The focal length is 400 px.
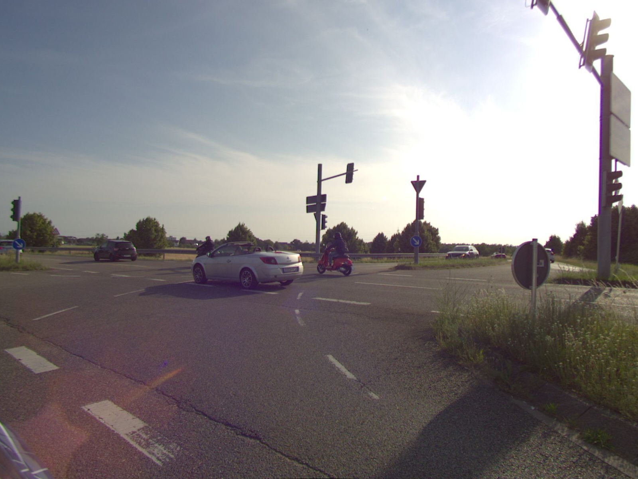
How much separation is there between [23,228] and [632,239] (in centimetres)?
7659

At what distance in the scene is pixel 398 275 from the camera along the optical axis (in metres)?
16.8

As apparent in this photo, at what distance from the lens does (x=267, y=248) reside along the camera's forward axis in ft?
43.3

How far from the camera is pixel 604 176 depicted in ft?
42.4

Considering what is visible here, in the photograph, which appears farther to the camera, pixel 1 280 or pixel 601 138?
pixel 1 280

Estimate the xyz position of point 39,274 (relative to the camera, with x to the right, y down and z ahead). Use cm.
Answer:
(-1280, 156, 1833)

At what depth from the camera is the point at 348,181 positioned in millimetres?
28028

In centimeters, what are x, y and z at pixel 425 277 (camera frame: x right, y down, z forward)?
(411, 144, 1533)

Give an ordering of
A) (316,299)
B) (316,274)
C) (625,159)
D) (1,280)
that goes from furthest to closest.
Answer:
(1,280) → (625,159) → (316,274) → (316,299)

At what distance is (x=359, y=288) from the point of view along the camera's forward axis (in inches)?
469

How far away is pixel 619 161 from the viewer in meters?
13.2

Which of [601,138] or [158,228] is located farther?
[158,228]

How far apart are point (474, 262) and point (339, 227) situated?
32573 millimetres

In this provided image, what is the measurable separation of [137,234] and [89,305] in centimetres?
4389

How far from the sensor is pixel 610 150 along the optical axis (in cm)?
1264

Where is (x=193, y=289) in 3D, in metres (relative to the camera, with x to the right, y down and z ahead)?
(-3.86, 1.50, 12.26)

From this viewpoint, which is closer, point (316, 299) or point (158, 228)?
point (316, 299)

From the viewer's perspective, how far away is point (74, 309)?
8801 mm

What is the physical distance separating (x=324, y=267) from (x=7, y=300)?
825cm

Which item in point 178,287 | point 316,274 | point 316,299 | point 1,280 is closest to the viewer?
point 316,299

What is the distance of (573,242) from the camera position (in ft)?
207

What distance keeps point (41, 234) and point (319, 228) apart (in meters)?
44.9

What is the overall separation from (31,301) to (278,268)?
245 inches
